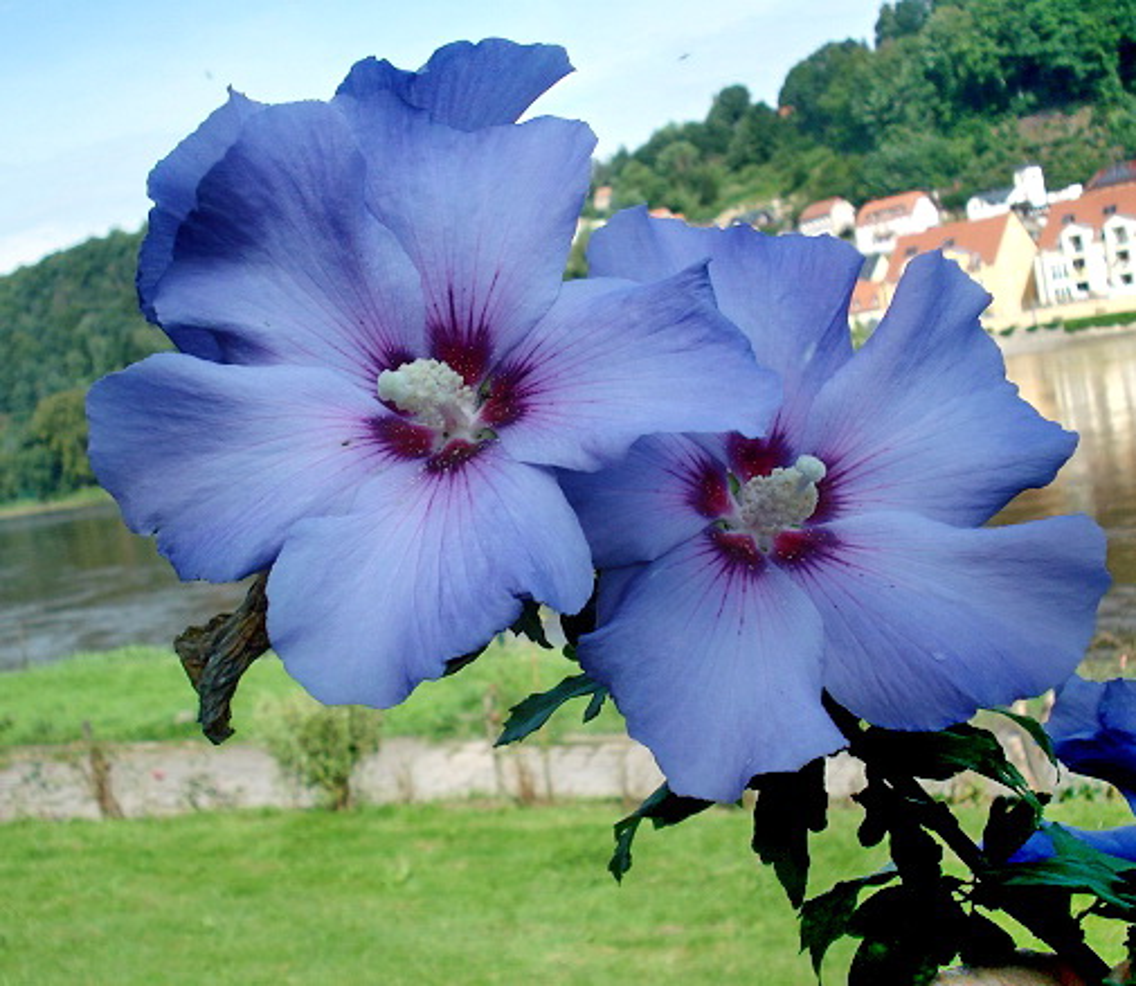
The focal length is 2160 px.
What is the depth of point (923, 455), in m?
0.343
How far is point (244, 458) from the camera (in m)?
0.304
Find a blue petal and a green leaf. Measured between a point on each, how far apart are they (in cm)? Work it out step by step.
Blue petal: at (421, 575), depth ≈ 29.1 cm
Green leaf: at (941, 755), depth ≈ 35.2 cm
Difference in the image plane ≈ 8.7 cm
Depth difference = 35.2 - 29.1 = 6.1 cm
Straight-line distance = √(difference in the image plane² + depth difference²) = √(8.7² + 6.1²) = 10.6 cm
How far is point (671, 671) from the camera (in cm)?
30.8
